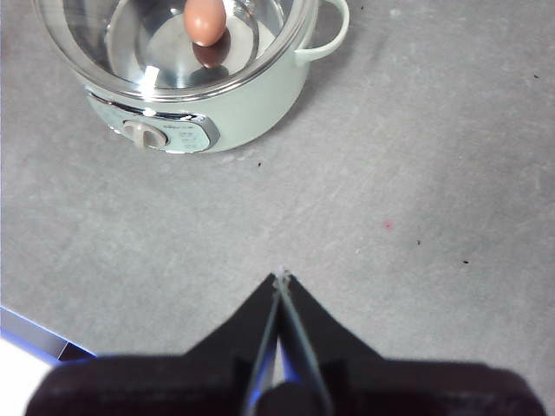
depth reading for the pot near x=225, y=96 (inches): 12.6
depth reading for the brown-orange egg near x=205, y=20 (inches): 15.3
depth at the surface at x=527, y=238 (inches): 16.6
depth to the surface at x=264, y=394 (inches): 2.9
